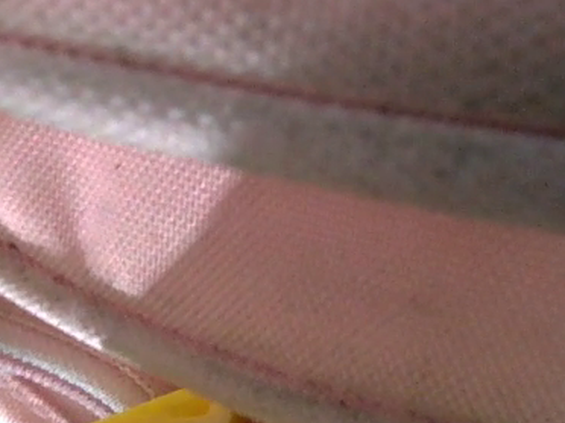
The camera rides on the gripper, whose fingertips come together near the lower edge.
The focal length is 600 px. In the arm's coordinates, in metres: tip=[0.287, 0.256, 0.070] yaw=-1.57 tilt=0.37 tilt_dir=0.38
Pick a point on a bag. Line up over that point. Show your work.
Bag: pixel (404, 285)
Spot straight below the gripper: (288, 407)
Offset right in the image: about 0.015 m
Offset up in the image: about 0.030 m
Image right, in the arm's axes = (cos(yaw), sin(yaw)) = (cos(-1.57), sin(-1.57)) = (0.001, -1.000)
Image up, in the arm's axes = (-sin(yaw), cos(yaw)) = (1.000, 0.001)
Move = offset right * image right + offset up * image up = 0.015 * (0.001, -1.000) + 0.030 * (1.000, 0.001) = (0.030, -0.015) m
New position = tip + move = (0.287, 0.256) + (0.030, -0.015) = (0.317, 0.241) m
Distance to move = sqrt(0.030^2 + (-0.015)^2) = 0.034 m
Lined up to begin with (within 0.02 m)? 0.034 >= 0.02, so no
